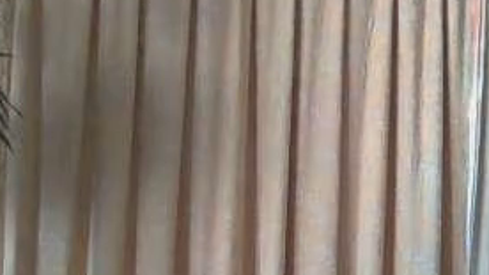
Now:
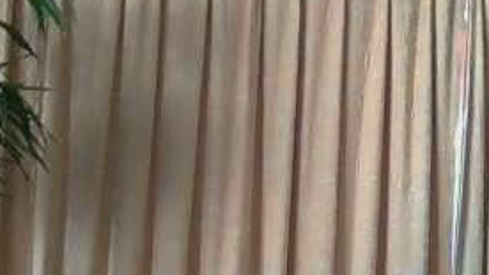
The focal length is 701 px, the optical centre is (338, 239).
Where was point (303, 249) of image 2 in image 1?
[303, 233]
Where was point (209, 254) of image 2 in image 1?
[200, 241]
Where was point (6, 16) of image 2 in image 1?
out of view
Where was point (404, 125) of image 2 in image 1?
[413, 95]
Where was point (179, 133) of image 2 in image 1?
[164, 107]
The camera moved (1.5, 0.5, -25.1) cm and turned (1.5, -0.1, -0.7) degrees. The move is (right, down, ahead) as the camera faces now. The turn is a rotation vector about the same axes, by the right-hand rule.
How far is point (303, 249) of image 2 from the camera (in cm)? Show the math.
In image 1: (303, 233)
Lens distortion: small
Without the rotation = (303, 233) rotated by (-1.5, 0.1, 0.7) degrees = (304, 251)
Disparity in y = 251 − 249 = 2 px, too small to triangulate
Depth by eye ≈ 265.3 cm
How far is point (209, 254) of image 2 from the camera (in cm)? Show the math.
In image 1: (200, 241)
Lens distortion: small
Without the rotation = (200, 241) rotated by (-1.5, 0.1, 0.7) degrees = (201, 258)
Disparity in x = 201 − 209 = -8 px, too small to triangulate
Depth by eye ≈ 264.3 cm
